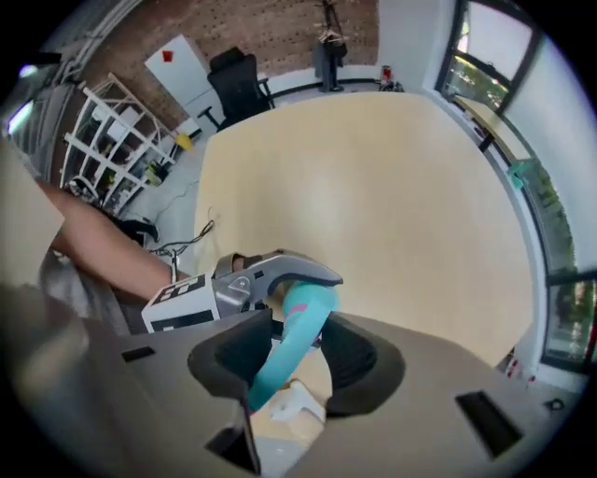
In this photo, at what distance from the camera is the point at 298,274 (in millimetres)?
154

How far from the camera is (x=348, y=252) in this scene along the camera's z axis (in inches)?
10.36

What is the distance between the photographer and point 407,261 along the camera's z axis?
0.225 metres

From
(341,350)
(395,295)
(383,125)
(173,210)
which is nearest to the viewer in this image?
(341,350)

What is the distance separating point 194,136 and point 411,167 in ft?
11.499

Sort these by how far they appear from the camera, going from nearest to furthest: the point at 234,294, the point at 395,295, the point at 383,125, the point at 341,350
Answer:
the point at 341,350 < the point at 234,294 < the point at 395,295 < the point at 383,125

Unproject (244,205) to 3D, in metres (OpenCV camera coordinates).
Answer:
(-0.143, -0.097, 0.362)

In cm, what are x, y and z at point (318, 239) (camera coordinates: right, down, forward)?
(4.2, -0.5, 28.6)

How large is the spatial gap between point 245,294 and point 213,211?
369 mm

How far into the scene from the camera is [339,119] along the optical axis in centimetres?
34.5

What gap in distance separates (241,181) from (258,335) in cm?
41.6

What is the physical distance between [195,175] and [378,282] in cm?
266.6

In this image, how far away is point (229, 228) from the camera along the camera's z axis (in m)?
0.362

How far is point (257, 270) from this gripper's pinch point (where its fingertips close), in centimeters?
5.6

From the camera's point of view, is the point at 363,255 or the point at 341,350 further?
the point at 363,255

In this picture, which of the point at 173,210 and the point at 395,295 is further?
the point at 173,210

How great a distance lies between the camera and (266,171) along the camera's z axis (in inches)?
14.53

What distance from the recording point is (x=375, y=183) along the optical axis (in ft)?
0.906

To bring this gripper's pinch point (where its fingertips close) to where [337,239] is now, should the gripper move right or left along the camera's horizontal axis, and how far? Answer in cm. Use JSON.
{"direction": "right", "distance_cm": 8.5}

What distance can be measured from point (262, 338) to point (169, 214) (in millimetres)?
2879

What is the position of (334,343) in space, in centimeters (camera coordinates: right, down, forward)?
(2.7, 7.4, 8.9)

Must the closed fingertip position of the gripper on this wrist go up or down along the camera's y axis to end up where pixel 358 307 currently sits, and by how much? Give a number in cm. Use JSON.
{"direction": "down", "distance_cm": 6.7}

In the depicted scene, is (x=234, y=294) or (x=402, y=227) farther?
(x=402, y=227)

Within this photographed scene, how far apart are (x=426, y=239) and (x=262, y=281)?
0.305m

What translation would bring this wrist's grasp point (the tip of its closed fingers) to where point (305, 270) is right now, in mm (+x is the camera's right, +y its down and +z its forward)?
(16, -21, 49)

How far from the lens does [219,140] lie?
0.497 meters

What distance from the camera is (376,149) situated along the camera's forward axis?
0.293 meters
